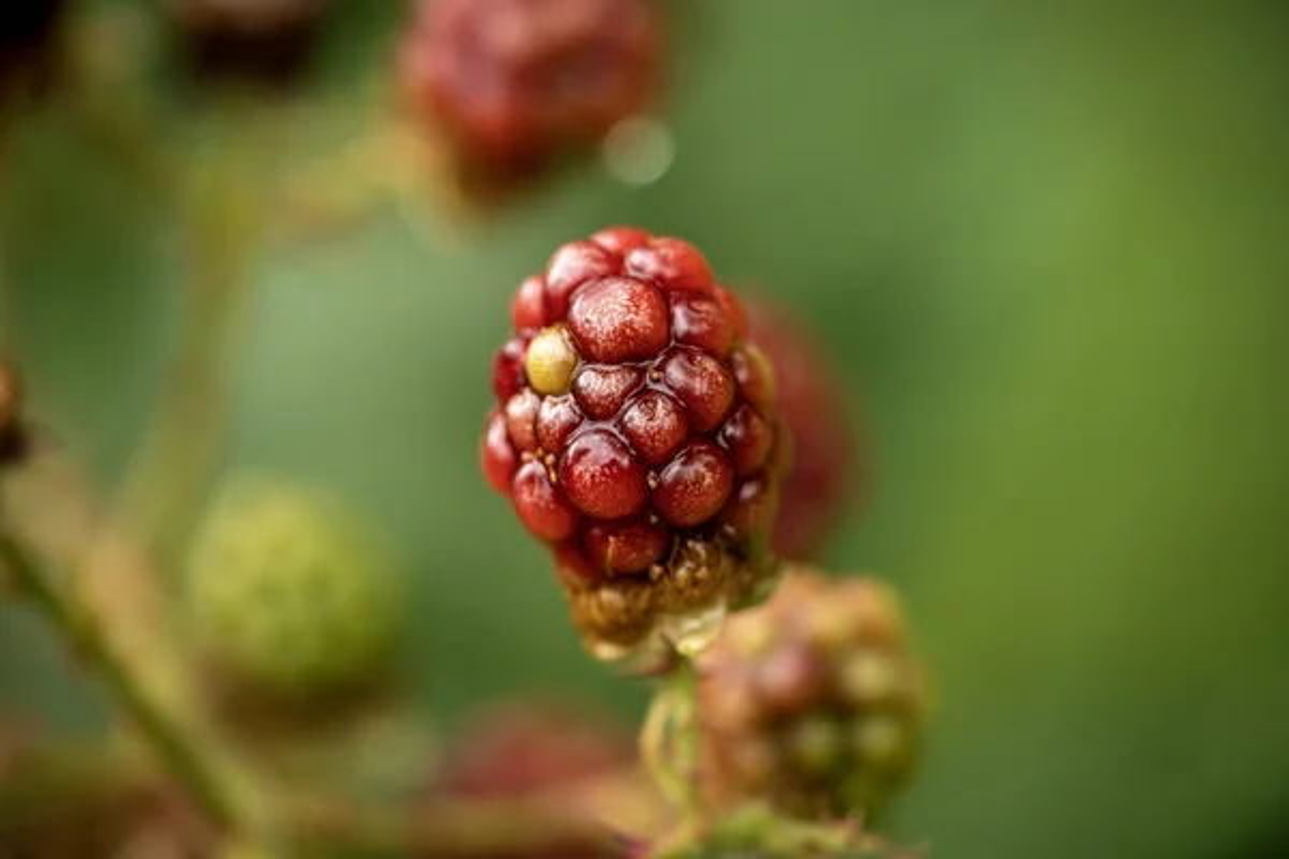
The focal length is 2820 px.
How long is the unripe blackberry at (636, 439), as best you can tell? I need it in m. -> ~0.018 m
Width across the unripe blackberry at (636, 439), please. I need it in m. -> ~0.013 m
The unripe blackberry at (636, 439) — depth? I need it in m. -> ~0.122 m
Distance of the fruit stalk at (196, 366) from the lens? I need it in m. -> ~0.164 m
